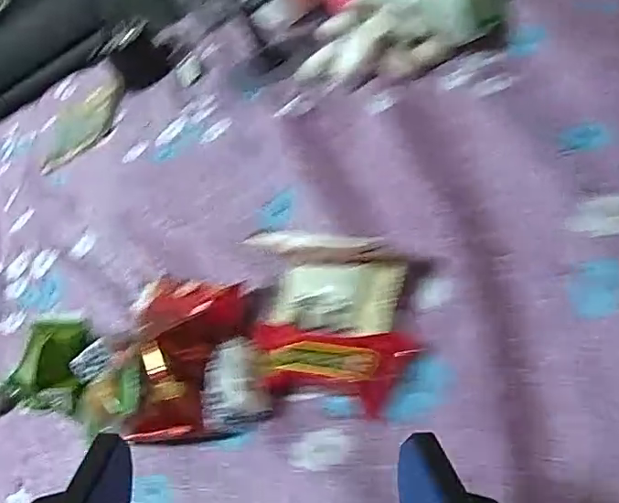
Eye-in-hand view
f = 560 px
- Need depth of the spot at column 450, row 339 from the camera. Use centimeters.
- Roughly 20.2cm
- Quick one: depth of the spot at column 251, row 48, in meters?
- Roughly 0.466m
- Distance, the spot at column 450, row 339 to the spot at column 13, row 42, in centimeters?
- Roughly 155.3cm
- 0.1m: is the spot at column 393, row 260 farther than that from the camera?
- Yes
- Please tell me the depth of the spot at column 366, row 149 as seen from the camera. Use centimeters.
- Roughly 29.9cm
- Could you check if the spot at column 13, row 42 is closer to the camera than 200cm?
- Yes
